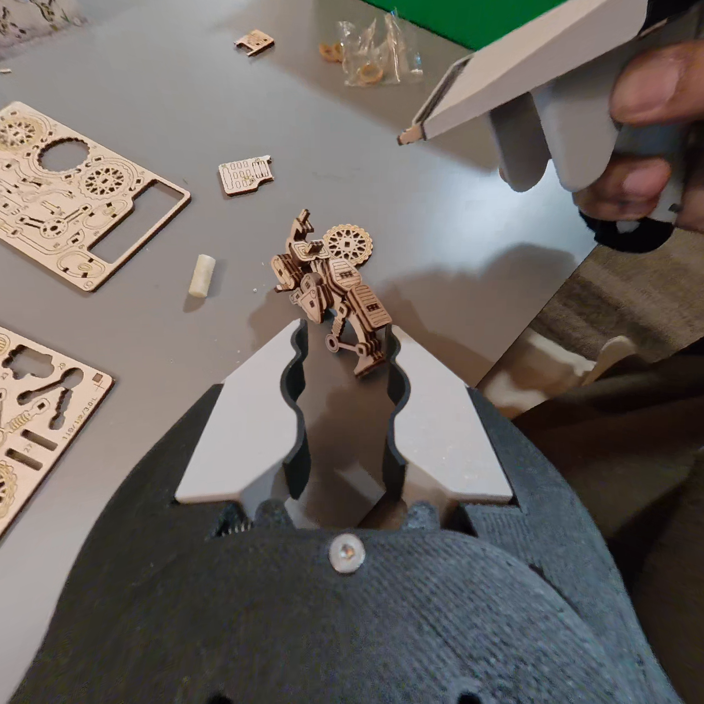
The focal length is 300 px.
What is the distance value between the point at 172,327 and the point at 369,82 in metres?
0.259

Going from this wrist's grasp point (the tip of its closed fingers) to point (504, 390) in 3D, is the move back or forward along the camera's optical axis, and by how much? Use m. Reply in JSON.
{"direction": "forward", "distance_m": 0.087}

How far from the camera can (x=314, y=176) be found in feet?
0.707

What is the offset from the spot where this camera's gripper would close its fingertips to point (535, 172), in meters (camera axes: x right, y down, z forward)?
(0.089, -0.072, -0.010)

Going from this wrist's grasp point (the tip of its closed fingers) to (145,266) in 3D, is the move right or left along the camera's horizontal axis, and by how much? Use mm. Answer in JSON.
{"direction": "left", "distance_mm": 129}

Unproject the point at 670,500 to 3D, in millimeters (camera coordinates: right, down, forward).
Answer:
(131, 61, 122)

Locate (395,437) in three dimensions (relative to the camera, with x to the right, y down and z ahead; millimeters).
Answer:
(11, 22, 76)

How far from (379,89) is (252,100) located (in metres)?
0.107

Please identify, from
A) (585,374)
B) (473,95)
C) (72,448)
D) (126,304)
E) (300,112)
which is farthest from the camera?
(585,374)

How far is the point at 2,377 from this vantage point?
15.3 cm

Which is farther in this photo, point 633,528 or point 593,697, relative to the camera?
point 633,528

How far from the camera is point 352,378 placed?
16.7 cm

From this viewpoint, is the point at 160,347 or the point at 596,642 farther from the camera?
the point at 160,347

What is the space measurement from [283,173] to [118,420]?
0.626 feet

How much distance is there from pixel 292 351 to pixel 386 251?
119 mm

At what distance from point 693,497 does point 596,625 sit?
11.5 centimetres

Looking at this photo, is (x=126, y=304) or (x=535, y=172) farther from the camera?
(x=126, y=304)

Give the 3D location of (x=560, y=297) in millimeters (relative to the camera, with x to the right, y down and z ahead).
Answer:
(747, -196, 1059)

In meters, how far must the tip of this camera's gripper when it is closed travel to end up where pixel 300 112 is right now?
0.201

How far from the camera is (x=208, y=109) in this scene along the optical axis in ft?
0.764

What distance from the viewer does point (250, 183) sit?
207 mm

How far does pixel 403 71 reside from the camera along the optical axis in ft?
0.827

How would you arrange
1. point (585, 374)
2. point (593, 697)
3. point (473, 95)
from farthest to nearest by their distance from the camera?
point (585, 374) → point (473, 95) → point (593, 697)

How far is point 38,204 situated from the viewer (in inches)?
7.55

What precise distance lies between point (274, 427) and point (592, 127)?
0.156m

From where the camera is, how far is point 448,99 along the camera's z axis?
3.90 inches

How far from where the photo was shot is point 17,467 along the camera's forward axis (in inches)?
5.49
